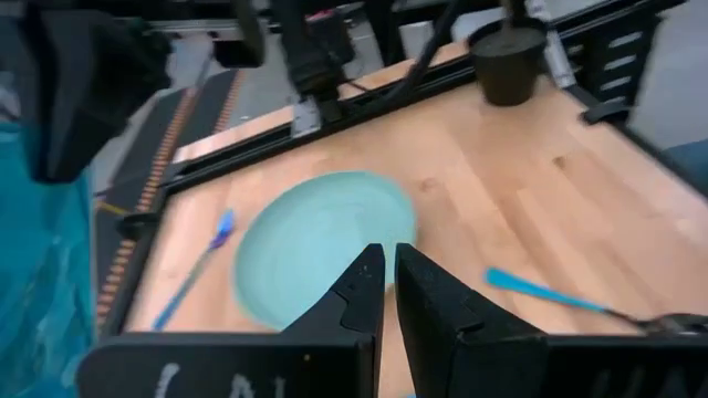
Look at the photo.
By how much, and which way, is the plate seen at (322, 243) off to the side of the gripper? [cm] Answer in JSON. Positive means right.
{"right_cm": -5.8}
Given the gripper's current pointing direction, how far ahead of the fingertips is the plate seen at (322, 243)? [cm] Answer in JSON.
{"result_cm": 34.2}
